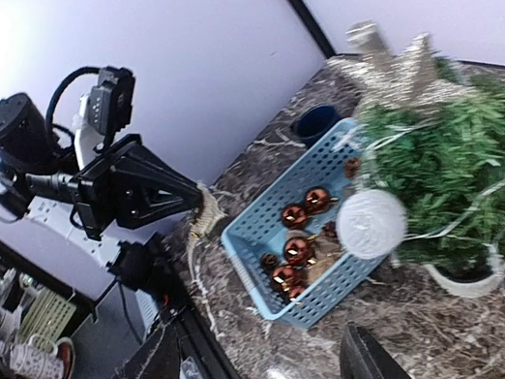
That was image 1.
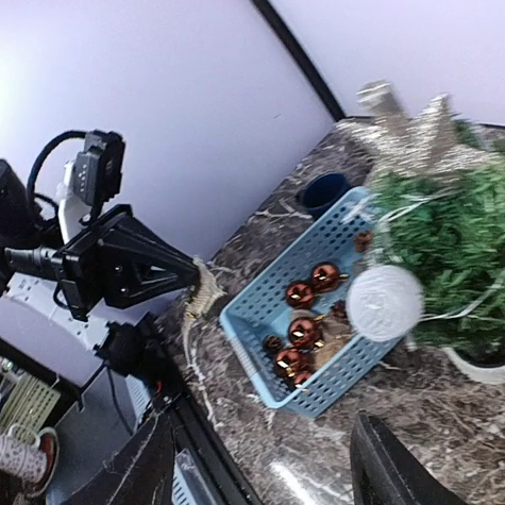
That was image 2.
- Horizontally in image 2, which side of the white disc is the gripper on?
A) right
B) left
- B
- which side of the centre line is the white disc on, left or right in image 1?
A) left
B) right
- B
